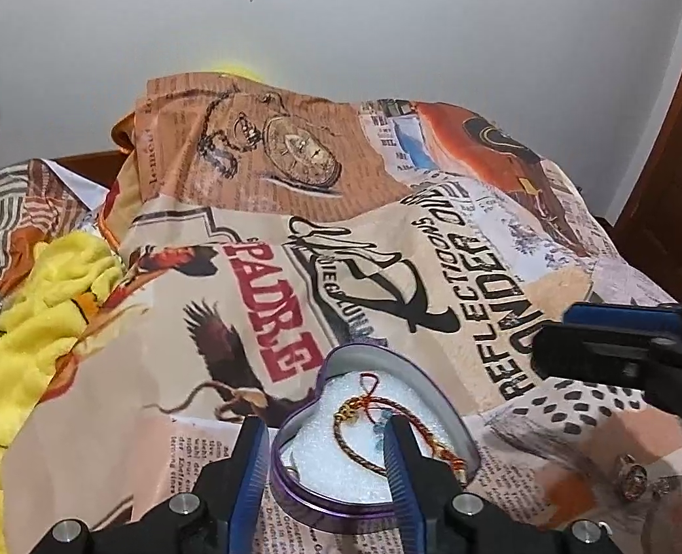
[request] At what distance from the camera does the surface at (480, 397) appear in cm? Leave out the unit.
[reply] 24.4
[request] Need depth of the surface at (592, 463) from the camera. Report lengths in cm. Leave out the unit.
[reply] 16.7
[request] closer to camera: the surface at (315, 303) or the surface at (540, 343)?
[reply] surface at (540, 343)
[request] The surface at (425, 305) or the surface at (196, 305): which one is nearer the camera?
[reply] surface at (196, 305)
